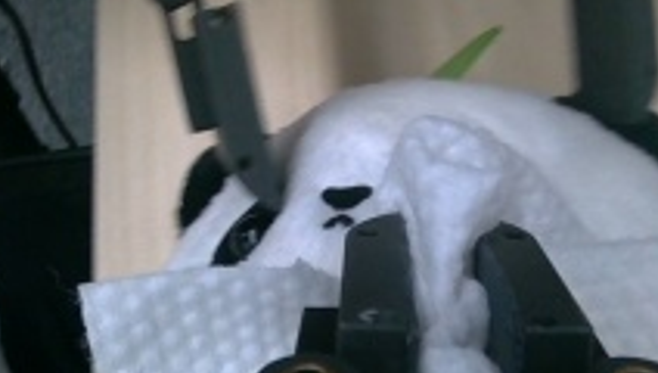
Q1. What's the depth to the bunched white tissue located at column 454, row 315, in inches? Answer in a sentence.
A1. It's about 3.5 inches away.

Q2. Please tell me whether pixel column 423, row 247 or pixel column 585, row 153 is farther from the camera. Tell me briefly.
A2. Looks like pixel column 585, row 153.

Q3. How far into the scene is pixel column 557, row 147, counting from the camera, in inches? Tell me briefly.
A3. About 4.9 inches from the camera.

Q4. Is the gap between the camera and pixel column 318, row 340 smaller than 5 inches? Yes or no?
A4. yes

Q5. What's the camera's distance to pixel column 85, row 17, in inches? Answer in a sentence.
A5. That's 45.0 inches.

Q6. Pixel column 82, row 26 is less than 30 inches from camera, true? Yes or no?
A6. no

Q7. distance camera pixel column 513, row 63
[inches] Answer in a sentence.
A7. It's about 9.9 inches away.

